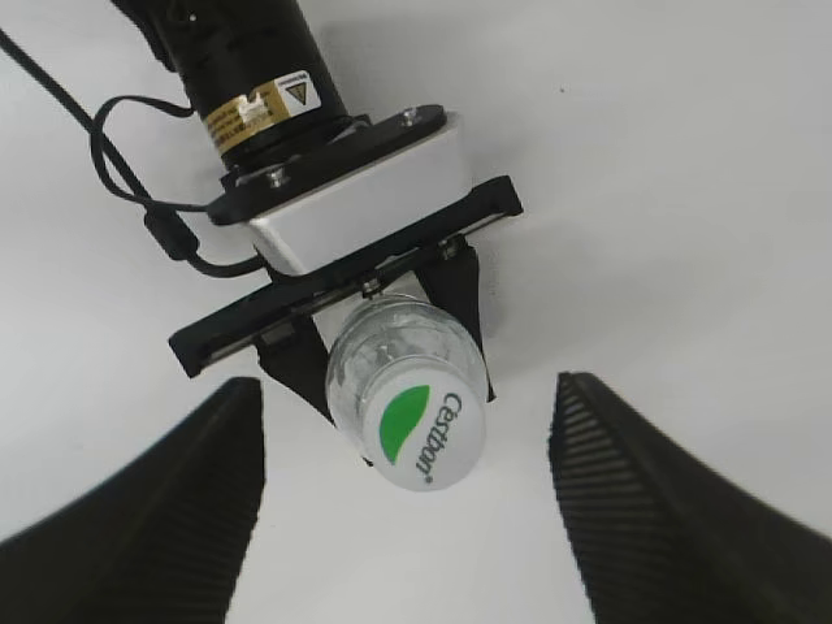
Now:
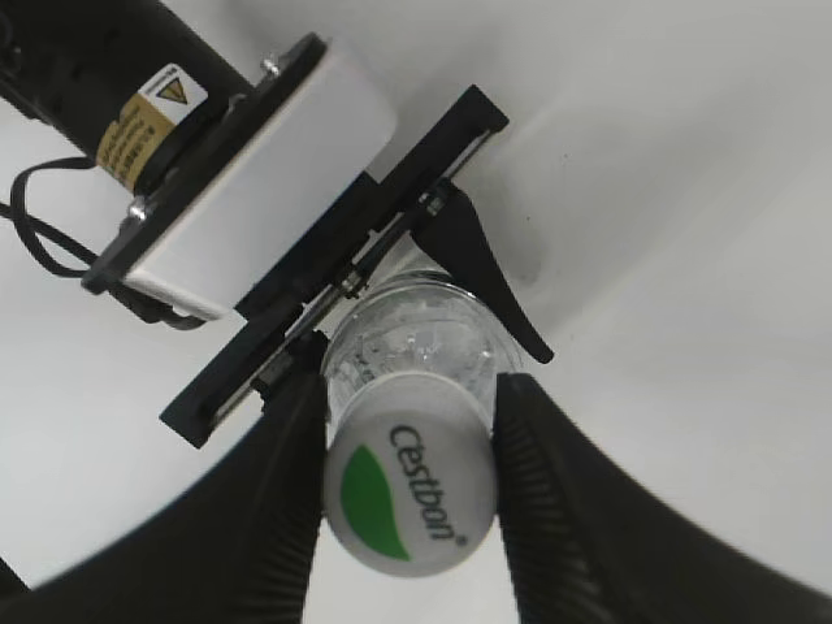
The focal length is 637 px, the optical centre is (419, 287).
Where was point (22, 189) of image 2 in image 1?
[108, 110]
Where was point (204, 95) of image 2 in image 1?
[318, 103]
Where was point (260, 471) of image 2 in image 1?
on the gripper
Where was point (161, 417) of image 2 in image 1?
[169, 341]
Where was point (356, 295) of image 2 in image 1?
[371, 297]
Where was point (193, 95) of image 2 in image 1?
[310, 100]
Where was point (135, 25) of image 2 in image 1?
[287, 31]
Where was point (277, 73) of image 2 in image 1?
[409, 123]
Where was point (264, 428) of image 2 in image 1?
on the gripper
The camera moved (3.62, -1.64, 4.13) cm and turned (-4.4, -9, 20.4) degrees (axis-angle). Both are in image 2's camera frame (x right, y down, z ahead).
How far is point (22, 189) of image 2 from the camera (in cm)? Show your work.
In image 1: (108, 110)
Lens distortion: small
Corrected for the turn = (108, 110) rotated by (4.4, 9, -20.4) degrees = (171, 169)
Parallax in x = 171 - 22 = 149 px
Pixels from centre = 171 - 419 = -248 px
Depth = (focal length * move right - pixels from centre * move ahead) / parallax = (637 * 3.62 - (-248) * 4.13) / 149 = (2305.94 - (-1024.24)) / 149 = 3330.18 / 149 = 22.4 cm
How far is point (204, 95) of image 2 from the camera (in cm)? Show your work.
In image 1: (318, 103)
Lens distortion: small
Corrected for the turn = (318, 103) rotated by (4.4, 9, -20.4) degrees = (349, 84)
Parallax in x = 349 - 204 = 145 px
Pixels from centre = 349 - 419 = -70 px
Depth = (focal length * move right - pixels from centre * move ahead) / parallax = (637 * 3.62 - (-70) * 4.13) / 145 = (2305.94 - (-289.1)) / 145 = 2595.04 / 145 = 17.9 cm
